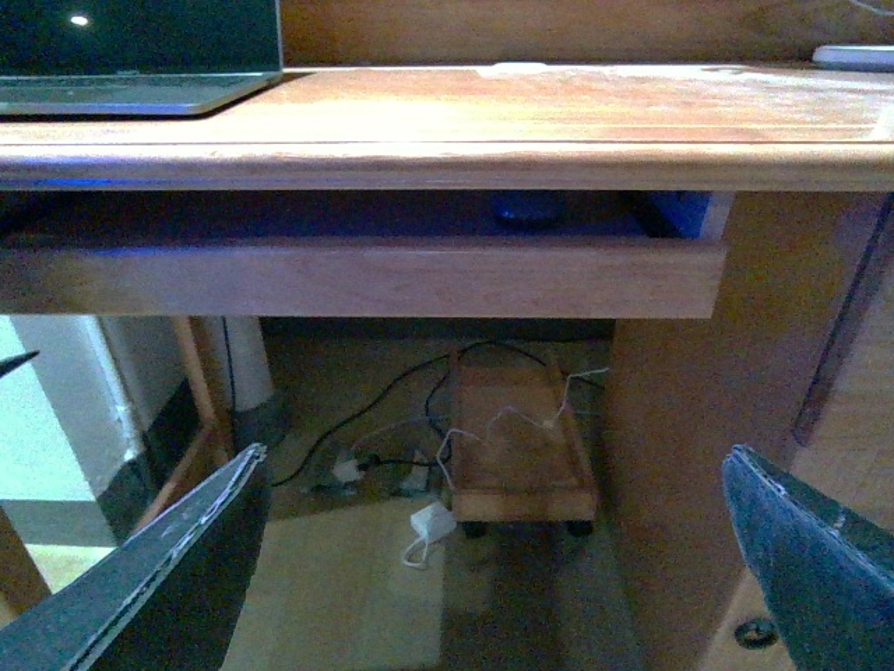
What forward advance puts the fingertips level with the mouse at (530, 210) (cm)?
26.9 cm.
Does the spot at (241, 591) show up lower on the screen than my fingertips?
Yes.
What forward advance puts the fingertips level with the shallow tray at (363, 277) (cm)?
24.3 cm.
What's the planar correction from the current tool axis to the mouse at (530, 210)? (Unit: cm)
Right 4.3 cm, then down 3.4 cm.
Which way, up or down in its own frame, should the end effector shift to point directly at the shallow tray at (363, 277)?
Down.
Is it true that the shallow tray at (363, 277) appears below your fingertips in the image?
No.
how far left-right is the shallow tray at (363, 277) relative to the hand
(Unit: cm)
Left 6.1 cm.
